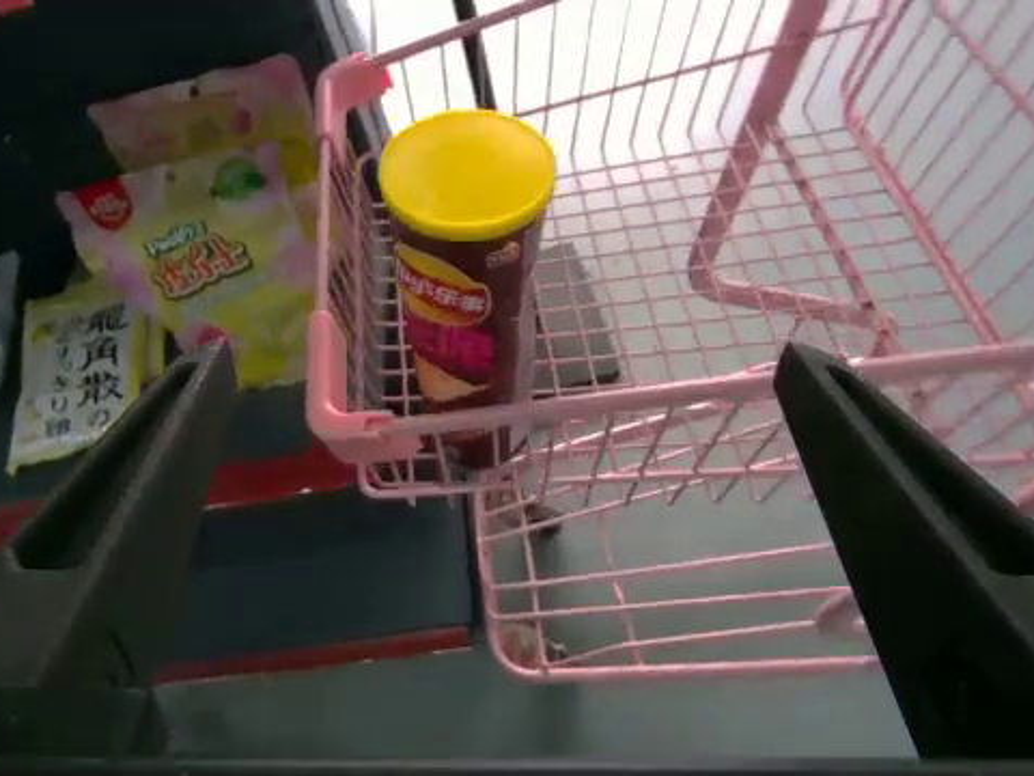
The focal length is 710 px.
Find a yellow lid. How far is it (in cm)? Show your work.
Position in the image: (466, 164)
Endpoints: (380, 175), (554, 175)
Apparent size = 554 - 380 = 174 px
True size ~ 6.6 cm
Depth = focal length * true size / apparent size = 710 * 6.6 / 174 = 26.9 cm
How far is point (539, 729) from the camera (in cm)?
91.3
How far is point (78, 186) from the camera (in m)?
0.695
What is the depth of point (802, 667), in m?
0.787
